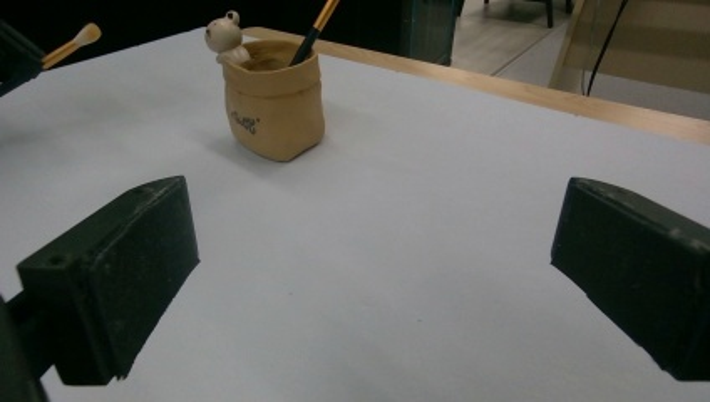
larger camera distance the surface at (478, 30) or the surface at (665, 324): surface at (478, 30)
larger camera distance the surface at (407, 25) or the surface at (126, 283): surface at (407, 25)
larger camera distance the surface at (77, 173) or the surface at (119, 369): surface at (77, 173)
distance camera to the surface at (282, 314) (millimeters): 192
spatial distance the surface at (126, 283) to the surface at (119, 369) (millimeters): 15
